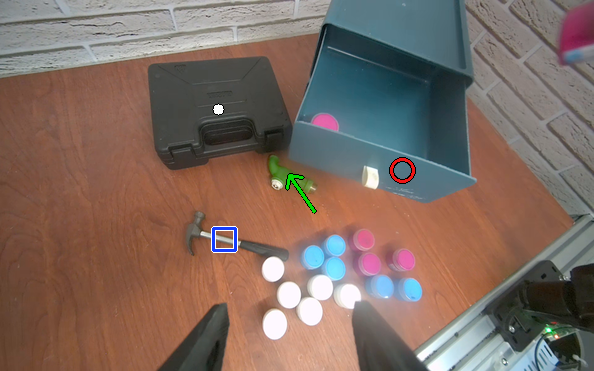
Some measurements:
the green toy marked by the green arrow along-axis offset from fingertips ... 29.8 cm
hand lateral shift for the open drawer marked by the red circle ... Right: 11.0 cm
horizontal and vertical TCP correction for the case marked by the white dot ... Left: 13.1 cm, up: 4.3 cm
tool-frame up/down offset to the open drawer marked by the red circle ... Up: 1.2 cm
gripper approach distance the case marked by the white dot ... 32.9 cm
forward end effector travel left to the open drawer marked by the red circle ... 13.2 cm
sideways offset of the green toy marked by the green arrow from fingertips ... Left: 0.5 cm
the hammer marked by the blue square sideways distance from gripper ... Left: 11.2 cm
